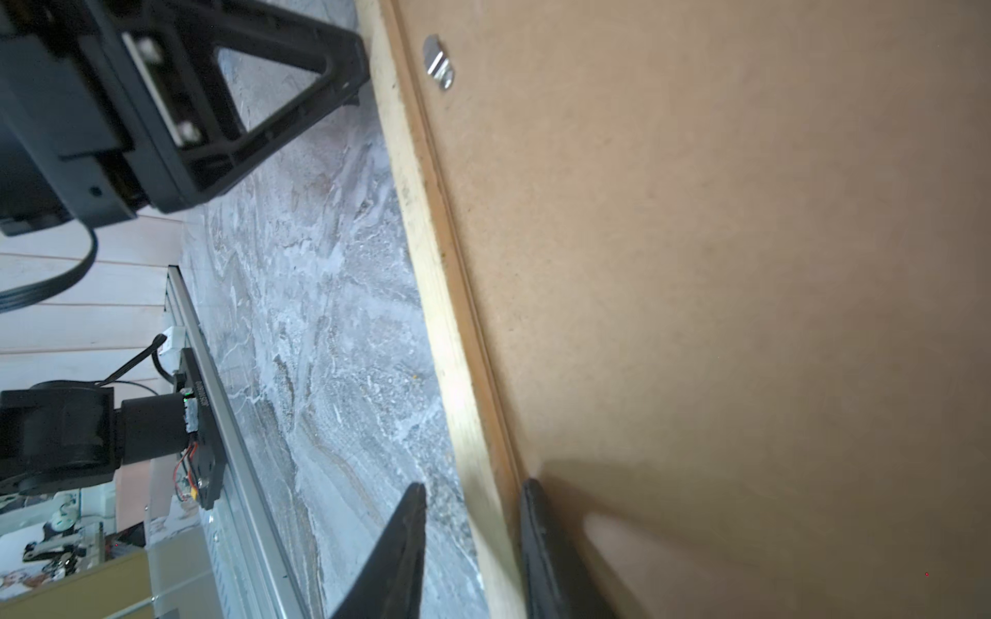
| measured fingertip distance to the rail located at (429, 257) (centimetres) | 7.4 |
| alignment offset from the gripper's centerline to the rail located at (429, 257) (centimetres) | 1.4 left, then 4.5 up |
